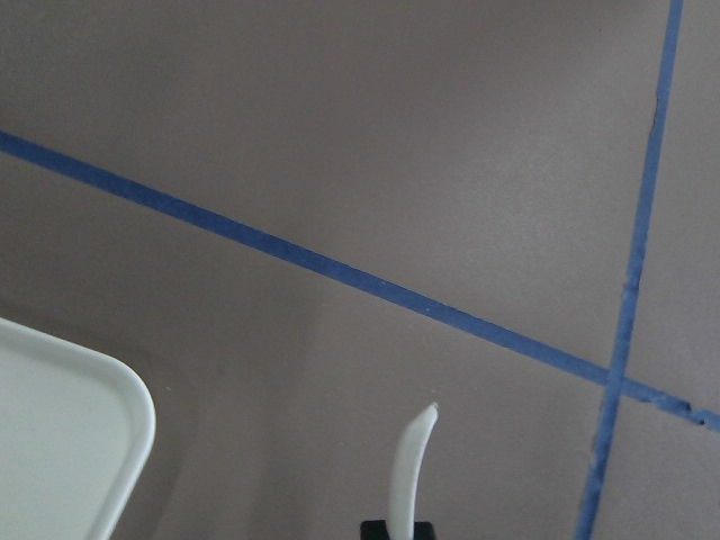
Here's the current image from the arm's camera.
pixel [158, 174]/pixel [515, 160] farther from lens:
Pixel [515, 160].
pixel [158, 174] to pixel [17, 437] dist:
13.4 cm.
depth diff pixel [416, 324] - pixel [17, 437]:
5.1 cm.
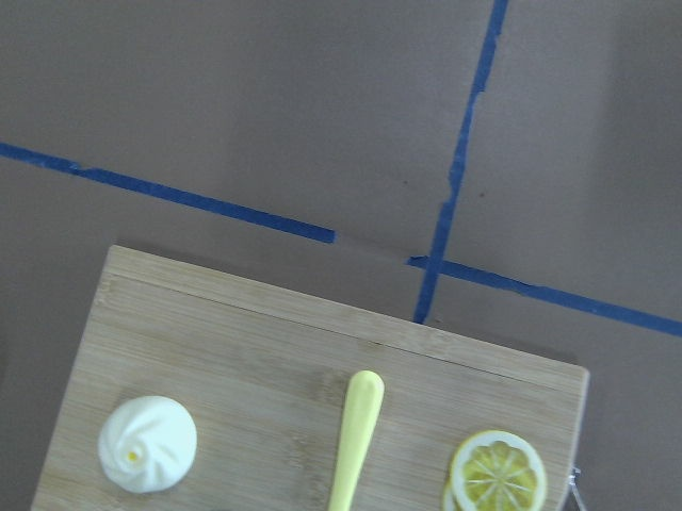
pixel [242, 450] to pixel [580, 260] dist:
26.2 cm.
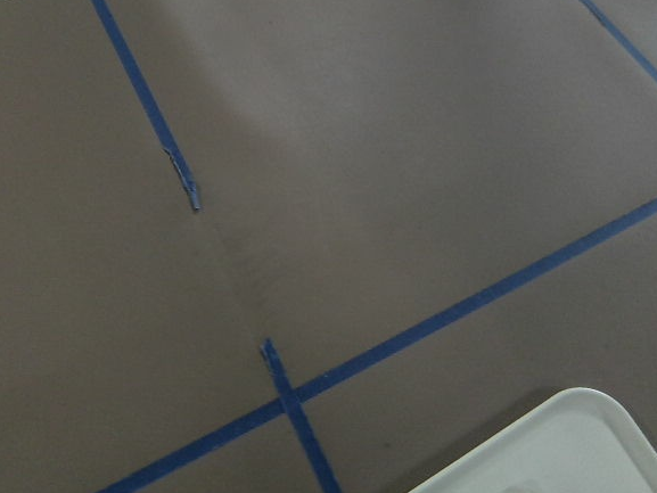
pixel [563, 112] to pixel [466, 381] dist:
23.6 cm.
